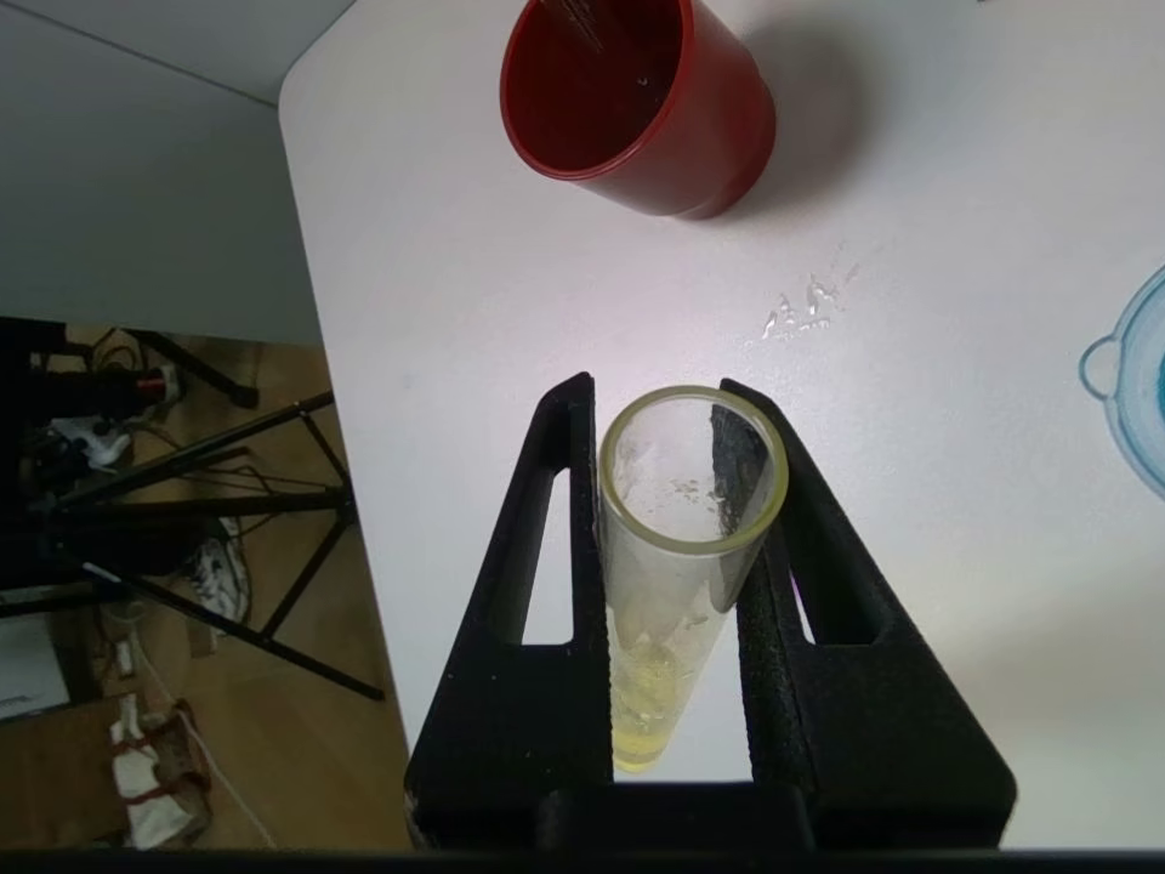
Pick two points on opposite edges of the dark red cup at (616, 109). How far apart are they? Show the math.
Actual size: about 11.0 cm
Endpoints: (501, 109), (773, 109)
Apparent size = 773 - 501 = 272 px
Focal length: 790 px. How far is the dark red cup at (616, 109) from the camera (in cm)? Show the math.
Distance from the camera = focal length * actual size / apparent size = 790 * 11.0 / 272 = 31.9 cm
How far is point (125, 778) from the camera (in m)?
2.039
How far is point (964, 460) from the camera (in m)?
0.287
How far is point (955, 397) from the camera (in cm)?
28.9
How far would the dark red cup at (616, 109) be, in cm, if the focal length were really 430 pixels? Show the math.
Distance from the camera = focal length * actual size / apparent size = 430 * 11.0 / 272 = 17.4 cm
